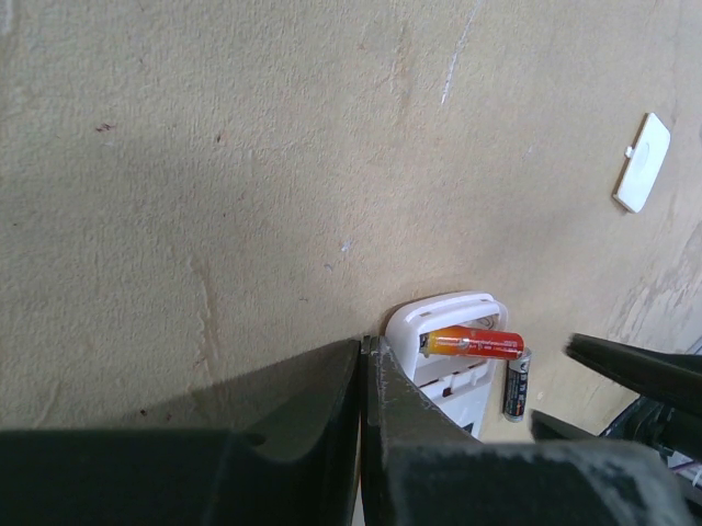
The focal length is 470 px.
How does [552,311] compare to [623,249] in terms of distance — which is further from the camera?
[623,249]

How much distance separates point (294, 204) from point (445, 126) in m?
0.06

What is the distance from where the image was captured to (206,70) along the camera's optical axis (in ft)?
0.32

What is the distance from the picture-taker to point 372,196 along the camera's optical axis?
136 millimetres

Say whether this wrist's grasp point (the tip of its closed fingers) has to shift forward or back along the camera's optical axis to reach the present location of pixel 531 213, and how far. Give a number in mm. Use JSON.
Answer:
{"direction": "forward", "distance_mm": 46}

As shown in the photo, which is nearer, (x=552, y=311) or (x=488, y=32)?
(x=488, y=32)

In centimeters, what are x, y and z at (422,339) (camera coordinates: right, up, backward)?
(2.4, -2.5, -15.2)

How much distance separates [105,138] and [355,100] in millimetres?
59

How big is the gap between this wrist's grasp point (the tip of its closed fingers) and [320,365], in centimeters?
1.6

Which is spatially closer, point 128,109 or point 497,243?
point 128,109

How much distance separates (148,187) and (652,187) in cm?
29.0

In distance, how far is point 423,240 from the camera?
156 millimetres

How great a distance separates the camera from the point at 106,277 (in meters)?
0.10

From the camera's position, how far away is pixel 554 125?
184mm

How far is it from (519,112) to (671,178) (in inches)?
7.79

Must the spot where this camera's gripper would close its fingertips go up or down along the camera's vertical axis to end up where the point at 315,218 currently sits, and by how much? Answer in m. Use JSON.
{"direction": "up", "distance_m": 0.037}

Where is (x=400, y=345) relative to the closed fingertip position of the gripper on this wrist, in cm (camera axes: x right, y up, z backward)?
(1.0, -0.1, -0.1)

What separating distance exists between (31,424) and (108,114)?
0.207 ft

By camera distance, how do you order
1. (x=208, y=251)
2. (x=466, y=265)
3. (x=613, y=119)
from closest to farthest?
(x=208, y=251) → (x=466, y=265) → (x=613, y=119)

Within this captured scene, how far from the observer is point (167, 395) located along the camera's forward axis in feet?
0.38

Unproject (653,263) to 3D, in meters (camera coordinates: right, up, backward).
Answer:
(0.221, 0.000, -0.325)

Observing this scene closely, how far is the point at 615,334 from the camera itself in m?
0.32

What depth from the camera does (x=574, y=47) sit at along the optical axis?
6.93 inches

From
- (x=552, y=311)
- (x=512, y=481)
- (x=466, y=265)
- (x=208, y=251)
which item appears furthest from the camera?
(x=552, y=311)

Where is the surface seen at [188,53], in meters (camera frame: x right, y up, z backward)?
(-0.032, 0.041, -0.095)

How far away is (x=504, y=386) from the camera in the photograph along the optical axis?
0.752 feet
